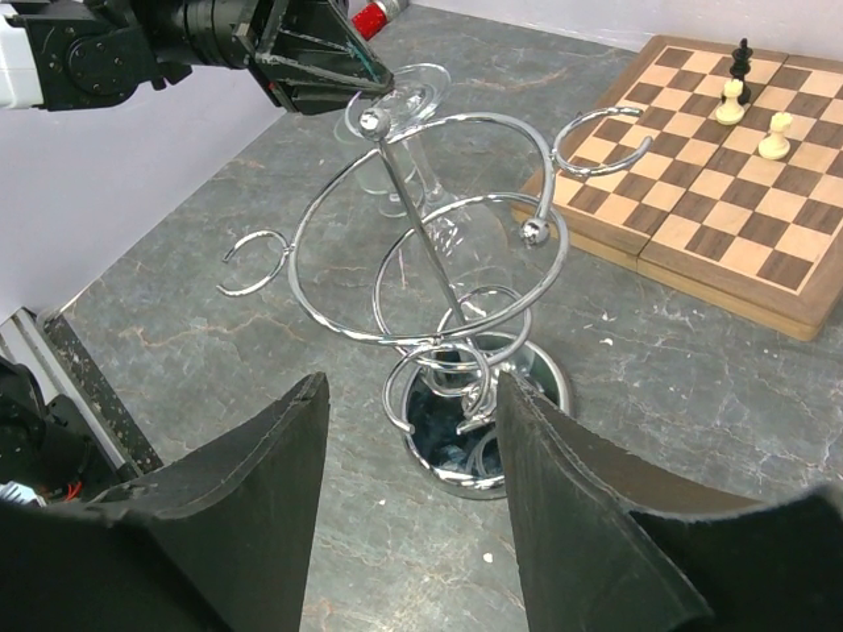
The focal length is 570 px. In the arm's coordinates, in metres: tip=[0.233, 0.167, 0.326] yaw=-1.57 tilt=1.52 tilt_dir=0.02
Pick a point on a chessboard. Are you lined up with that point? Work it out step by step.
Chessboard: at (750, 229)
Going straight down, the gripper lands at: (550, 598)
Gap right in the image ≈ 0.206 m
Gap up in the image ≈ 0.265 m
Image right, in the arm's axes = (cos(yaw), sin(yaw)) = (cos(-1.57), sin(-1.57)) = (0.001, -1.000)
Image up, in the arm's axes = (-sin(yaw), cos(yaw)) = (1.000, 0.001)
Move = gap right × image right + gap up × image up = 0.206 × (0.001, -1.000) + 0.265 × (1.000, 0.001) = (0.265, -0.206) m
Goal = tip + move = (0.233, 0.167) + (0.265, -0.206) = (0.498, -0.039) m
Distance to move = √(0.265² + (-0.206)²) = 0.336 m
Lined up (within 0.02 m)? 0.336 ≥ 0.02, so no
